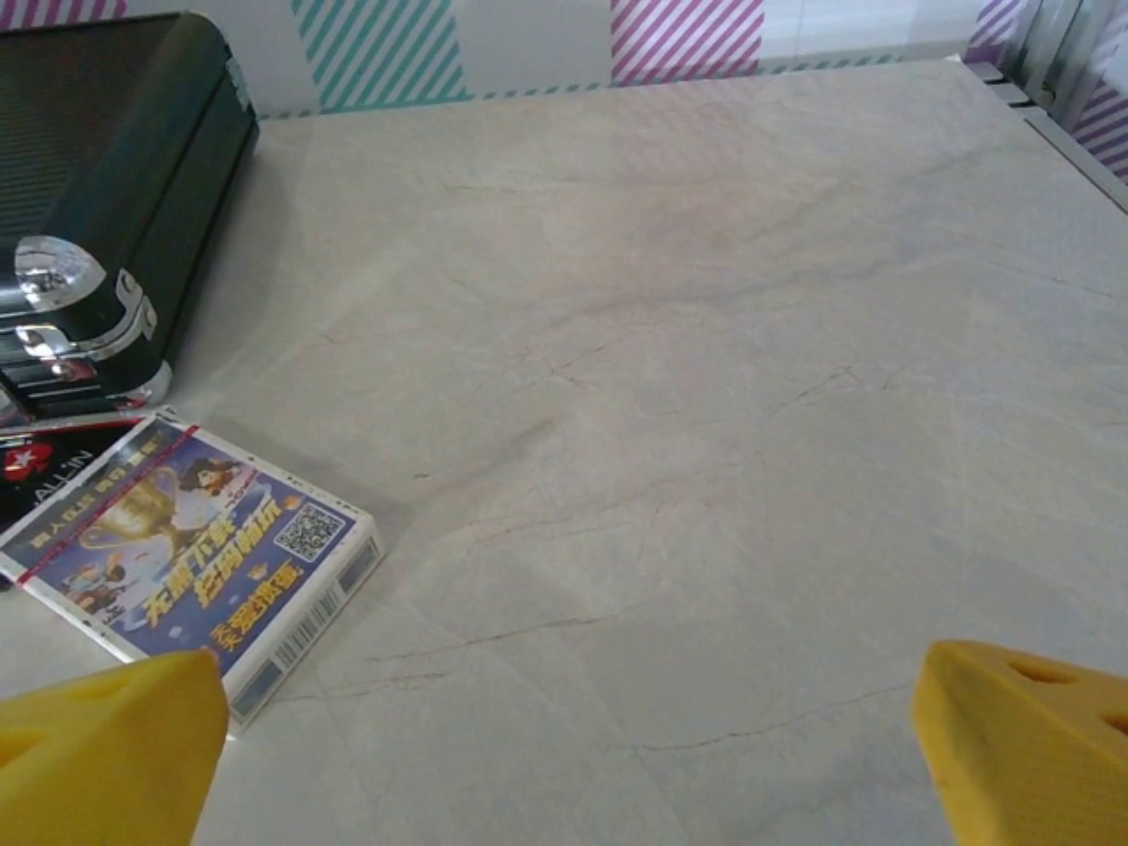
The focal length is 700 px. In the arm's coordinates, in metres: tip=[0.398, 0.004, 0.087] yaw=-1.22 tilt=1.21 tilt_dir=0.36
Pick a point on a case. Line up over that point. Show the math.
Case: at (108, 177)
Where the gripper would land: (584, 830)
Error right in the picture ~ -0.147 m
Error up in the picture ~ 0.175 m
Picture right, in the arm's axes = (cos(yaw), sin(yaw)) = (cos(-1.22), sin(-1.22)) = (0.344, -0.939)
Picture up, in the arm's axes = (-sin(yaw), cos(yaw)) = (0.939, 0.344)
Move = error right * picture right + error up * picture up = -0.147 * (0.344, -0.939) + 0.175 * (0.939, 0.344) = (0.114, 0.198) m
Goal = tip + move = (0.398, 0.004) + (0.114, 0.198) = (0.512, 0.202) m
Length of the move = sqrt(0.114**2 + 0.198**2) = 0.228 m
Already lined up (within 0.02 m)? 0.228 >= 0.02, so no
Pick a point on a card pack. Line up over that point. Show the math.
Card pack: at (187, 529)
Where the gripper would land: (584, 830)
Error right in the picture ~ -0.103 m
Error up in the picture ~ 0.068 m
Picture right, in the arm's axes = (cos(yaw), sin(yaw)) = (cos(-1.22), sin(-1.22)) = (0.344, -0.939)
Picture up, in the arm's axes = (-sin(yaw), cos(yaw)) = (0.939, 0.344)
Move = error right * picture right + error up * picture up = -0.103 * (0.344, -0.939) + 0.068 * (0.939, 0.344) = (0.028, 0.120) m
Goal = tip + move = (0.398, 0.004) + (0.028, 0.120) = (0.426, 0.124) m
Length of the move = sqrt(0.028**2 + 0.120**2) = 0.123 m
Already lined up (within 0.02 m)? 0.123 >= 0.02, so no
